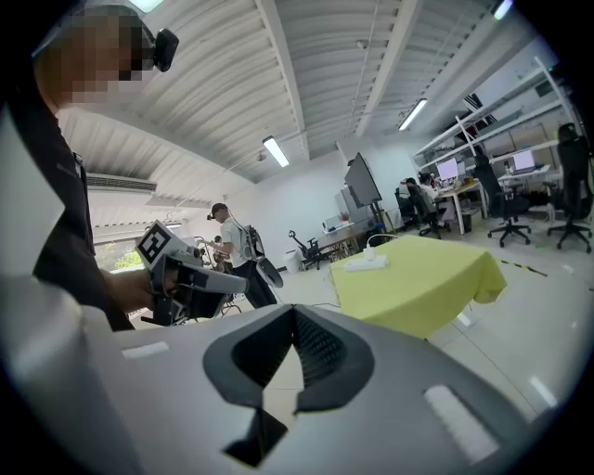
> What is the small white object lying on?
It is lying on the table covered with a yellow-green cloth.
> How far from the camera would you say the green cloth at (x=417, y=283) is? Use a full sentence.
Relative to the camera, the green cloth at (x=417, y=283) sits at a depth of 0.36 m.
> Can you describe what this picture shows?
A fisheye view over a gripper shows a bright office or lab with a cloth-covered table, people wearing head-mounted gear, and desks with monitors and black chairs in the background.
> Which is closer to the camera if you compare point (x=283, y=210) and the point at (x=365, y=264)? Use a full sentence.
Comparing point (x=283, y=210) and the point at (x=365, y=264), the smaller distance from the camera belongs to the point at (x=365, y=264).
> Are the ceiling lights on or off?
The ceiling lights are on.
